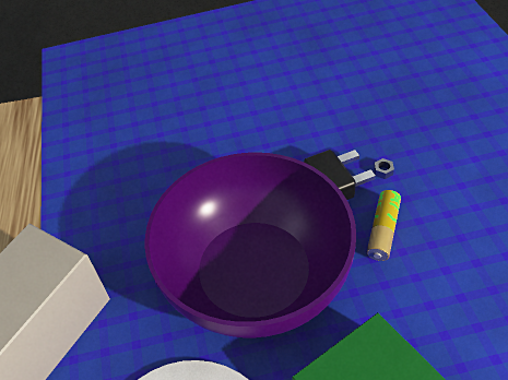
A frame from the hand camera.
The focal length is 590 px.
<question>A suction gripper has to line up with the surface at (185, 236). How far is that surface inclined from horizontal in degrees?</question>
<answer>46 deg</answer>
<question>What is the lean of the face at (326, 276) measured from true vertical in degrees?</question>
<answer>45 deg</answer>
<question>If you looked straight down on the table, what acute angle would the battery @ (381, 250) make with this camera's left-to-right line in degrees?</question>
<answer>72 deg</answer>
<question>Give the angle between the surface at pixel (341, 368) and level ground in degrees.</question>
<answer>0 deg</answer>
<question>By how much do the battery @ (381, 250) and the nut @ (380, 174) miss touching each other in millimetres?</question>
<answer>20mm</answer>
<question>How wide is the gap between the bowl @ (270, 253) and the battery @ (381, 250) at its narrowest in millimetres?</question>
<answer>20mm</answer>
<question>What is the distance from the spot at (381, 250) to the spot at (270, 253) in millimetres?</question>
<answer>72mm</answer>
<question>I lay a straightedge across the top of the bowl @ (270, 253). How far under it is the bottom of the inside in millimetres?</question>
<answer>43mm</answer>
